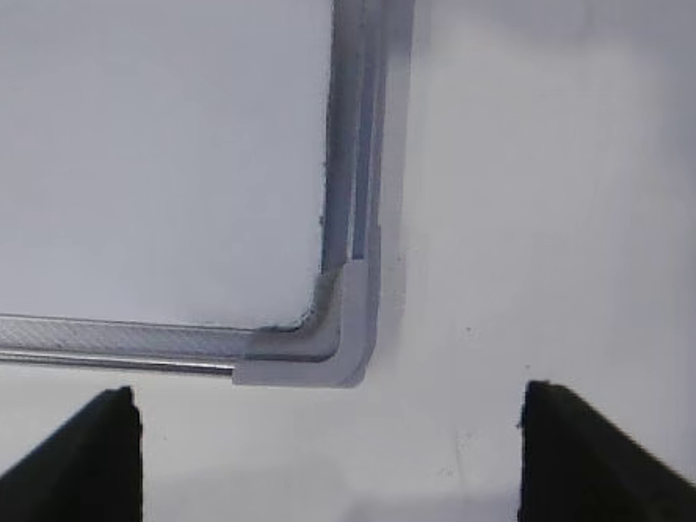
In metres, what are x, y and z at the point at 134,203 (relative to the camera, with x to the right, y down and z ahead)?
(-0.081, -0.022, 0.291)

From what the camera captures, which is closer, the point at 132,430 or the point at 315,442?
the point at 132,430

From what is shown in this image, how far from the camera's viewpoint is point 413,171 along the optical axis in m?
0.298

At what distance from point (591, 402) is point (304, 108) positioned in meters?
0.155

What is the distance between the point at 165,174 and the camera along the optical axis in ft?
0.954

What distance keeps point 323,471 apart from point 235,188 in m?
0.113

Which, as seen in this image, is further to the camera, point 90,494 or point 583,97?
point 583,97

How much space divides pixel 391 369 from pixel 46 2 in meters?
0.193

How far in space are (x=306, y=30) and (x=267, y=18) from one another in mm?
16

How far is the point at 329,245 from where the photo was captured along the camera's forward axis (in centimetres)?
28.3

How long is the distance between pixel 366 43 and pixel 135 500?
21.2 centimetres

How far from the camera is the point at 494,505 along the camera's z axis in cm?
29.2

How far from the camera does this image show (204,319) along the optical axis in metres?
0.286

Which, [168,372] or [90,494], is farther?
[168,372]

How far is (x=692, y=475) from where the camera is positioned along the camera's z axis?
29.0cm

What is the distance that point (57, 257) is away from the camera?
0.291 m

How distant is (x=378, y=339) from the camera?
0.296m

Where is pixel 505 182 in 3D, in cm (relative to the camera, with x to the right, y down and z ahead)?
(6.0, -3.0, 29.7)

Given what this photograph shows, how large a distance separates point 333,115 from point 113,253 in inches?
3.85

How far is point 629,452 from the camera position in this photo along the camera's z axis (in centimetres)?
9.6

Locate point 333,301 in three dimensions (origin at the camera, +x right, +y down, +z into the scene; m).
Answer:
(-0.005, 0.015, 0.280)
